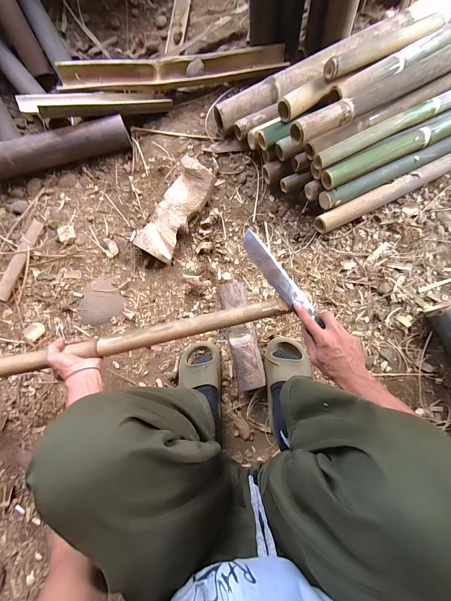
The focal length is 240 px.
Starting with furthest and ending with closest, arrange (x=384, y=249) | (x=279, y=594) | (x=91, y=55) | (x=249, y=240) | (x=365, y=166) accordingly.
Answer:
(x=91, y=55) → (x=384, y=249) → (x=365, y=166) → (x=249, y=240) → (x=279, y=594)

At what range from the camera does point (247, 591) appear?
22.1 centimetres

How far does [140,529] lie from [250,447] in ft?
1.46

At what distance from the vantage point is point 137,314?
68.2 centimetres

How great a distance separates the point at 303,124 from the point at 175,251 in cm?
43.5

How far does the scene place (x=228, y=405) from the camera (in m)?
0.62

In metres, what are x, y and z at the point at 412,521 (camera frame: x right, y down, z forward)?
(0.114, 0.134, 0.146)

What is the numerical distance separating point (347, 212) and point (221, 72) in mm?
580

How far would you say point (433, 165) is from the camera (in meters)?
0.62

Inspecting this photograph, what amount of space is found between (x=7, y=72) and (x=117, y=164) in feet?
1.27

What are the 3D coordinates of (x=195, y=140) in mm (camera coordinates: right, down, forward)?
(-92, -490, 735)

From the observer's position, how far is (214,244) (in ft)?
2.30

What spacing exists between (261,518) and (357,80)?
886 mm

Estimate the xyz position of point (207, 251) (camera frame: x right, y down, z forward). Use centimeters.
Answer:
(-5.4, -14.3, 69.8)

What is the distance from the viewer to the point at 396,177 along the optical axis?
62.5cm

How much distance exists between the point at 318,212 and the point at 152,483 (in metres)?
0.70

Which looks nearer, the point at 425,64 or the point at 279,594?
the point at 279,594

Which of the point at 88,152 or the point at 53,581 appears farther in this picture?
the point at 88,152

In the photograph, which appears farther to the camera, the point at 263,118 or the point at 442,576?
the point at 263,118

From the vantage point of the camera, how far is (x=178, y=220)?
67.5 cm

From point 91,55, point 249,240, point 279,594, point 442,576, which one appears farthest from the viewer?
point 91,55

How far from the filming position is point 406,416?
8.02 inches

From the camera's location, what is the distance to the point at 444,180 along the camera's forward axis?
67.1 centimetres
